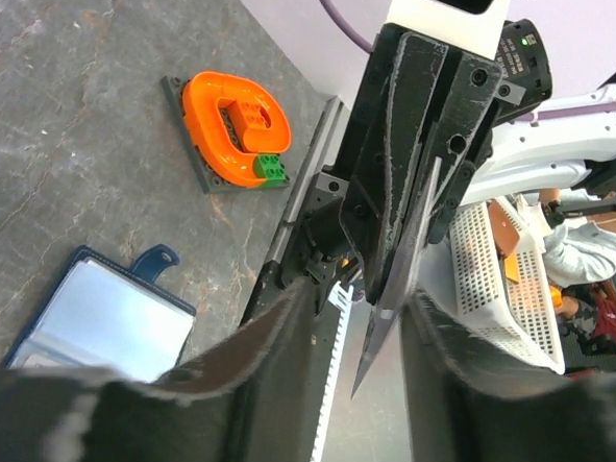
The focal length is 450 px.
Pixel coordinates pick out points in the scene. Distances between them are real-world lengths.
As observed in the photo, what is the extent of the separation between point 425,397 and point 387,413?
0.505 metres

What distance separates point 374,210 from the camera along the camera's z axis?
214 mm

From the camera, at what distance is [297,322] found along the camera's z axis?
0.338ft

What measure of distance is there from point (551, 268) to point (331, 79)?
4.071 ft

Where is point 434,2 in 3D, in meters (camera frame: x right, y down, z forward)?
(0.062, -0.112, 0.214)

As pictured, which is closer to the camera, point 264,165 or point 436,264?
point 264,165

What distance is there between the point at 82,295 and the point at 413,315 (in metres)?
0.278

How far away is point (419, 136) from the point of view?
0.674ft

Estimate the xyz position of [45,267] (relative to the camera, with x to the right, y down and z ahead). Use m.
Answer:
(-0.175, 0.025, 0.324)

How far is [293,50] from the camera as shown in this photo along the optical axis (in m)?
0.703

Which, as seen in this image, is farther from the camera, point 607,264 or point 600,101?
point 607,264

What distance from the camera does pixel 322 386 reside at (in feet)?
1.545

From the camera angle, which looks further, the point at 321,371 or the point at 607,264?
the point at 607,264

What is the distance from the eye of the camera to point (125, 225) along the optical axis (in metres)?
0.379

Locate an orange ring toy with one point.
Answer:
[236, 123]

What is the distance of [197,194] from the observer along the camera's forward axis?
0.448 metres

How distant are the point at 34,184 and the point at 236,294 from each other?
0.601ft

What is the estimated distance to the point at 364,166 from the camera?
0.754 feet
